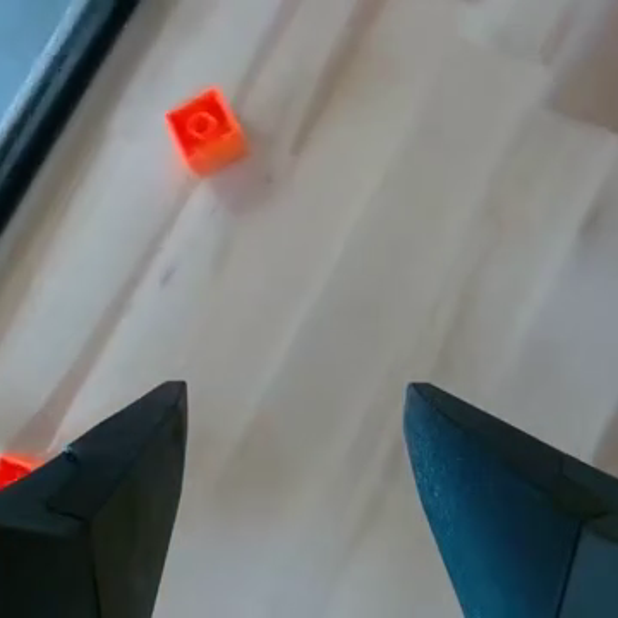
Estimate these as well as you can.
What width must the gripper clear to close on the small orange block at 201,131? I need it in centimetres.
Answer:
3.4cm
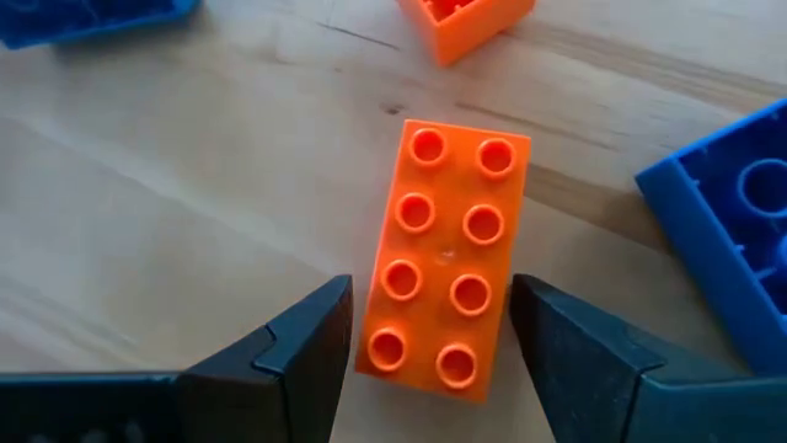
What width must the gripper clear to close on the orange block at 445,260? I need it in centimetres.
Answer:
3.1cm
